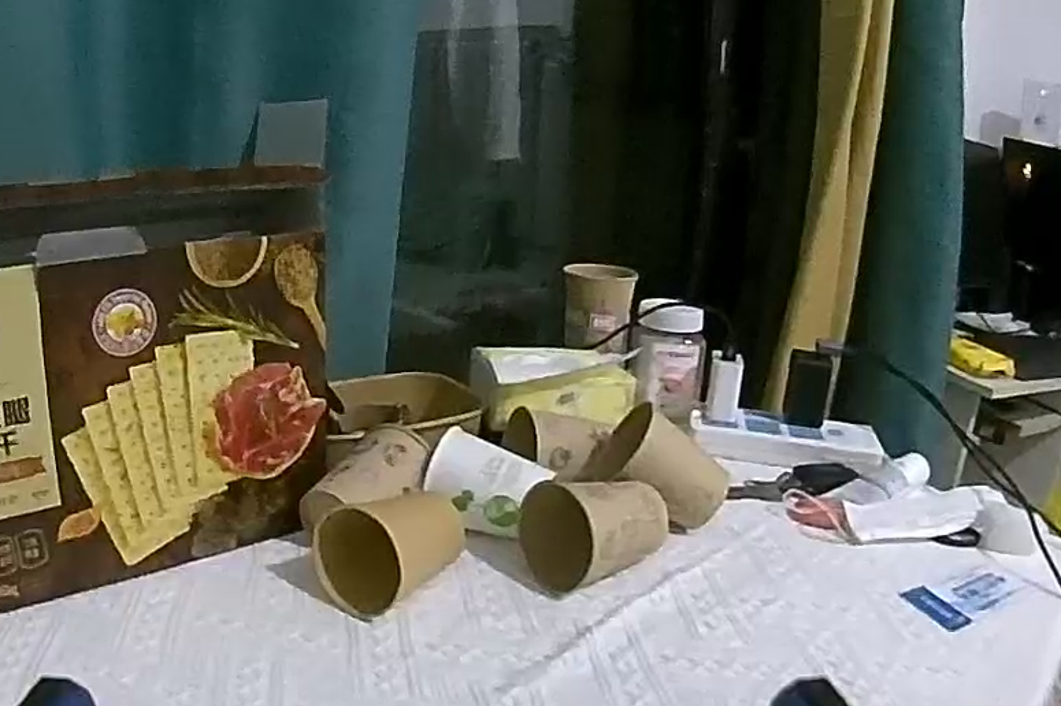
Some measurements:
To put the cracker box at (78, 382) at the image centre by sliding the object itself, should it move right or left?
right
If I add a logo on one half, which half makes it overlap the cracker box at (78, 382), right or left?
left
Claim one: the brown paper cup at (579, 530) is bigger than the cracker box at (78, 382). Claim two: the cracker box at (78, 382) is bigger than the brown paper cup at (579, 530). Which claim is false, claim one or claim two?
claim one
